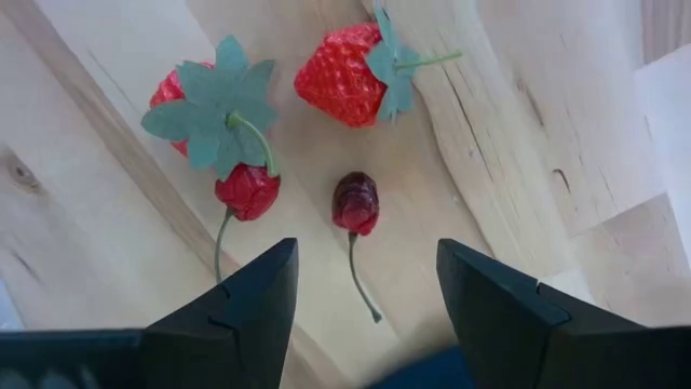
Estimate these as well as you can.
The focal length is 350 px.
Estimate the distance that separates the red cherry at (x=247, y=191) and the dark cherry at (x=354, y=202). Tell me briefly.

approx 0.039 meters

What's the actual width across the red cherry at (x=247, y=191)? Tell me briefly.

It's about 0.018 meters across.

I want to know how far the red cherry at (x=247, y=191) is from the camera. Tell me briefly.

That's 0.126 meters.

